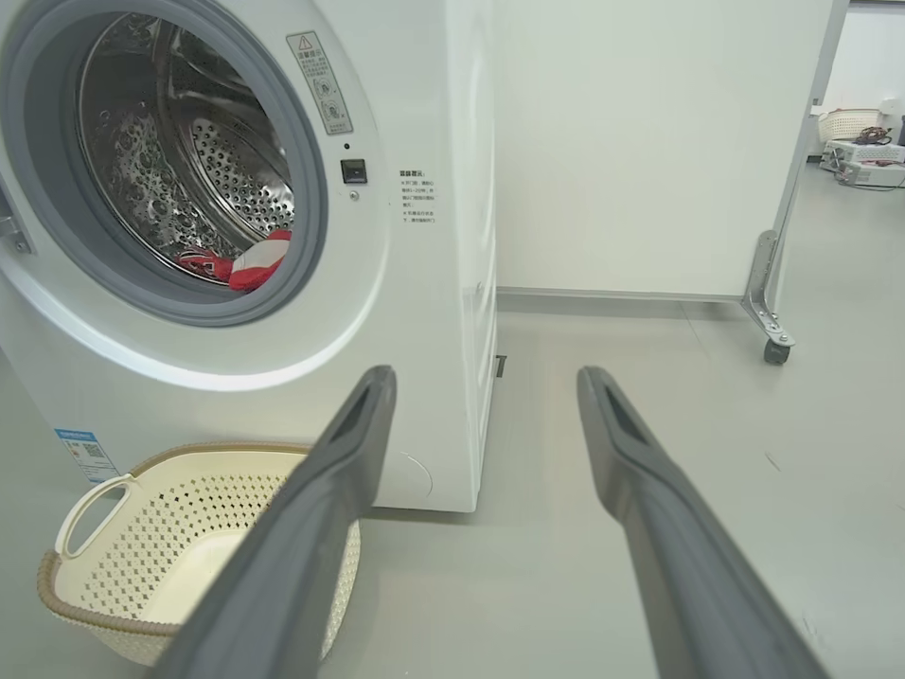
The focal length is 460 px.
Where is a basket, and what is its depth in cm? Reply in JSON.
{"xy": [121, 587], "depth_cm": 50.7}
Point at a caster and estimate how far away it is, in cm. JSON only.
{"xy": [773, 350], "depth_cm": 93.8}
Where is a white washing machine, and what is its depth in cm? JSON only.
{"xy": [163, 128], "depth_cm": 74.1}
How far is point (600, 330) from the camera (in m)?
1.118
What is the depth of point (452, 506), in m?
0.629
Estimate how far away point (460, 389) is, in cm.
51.4
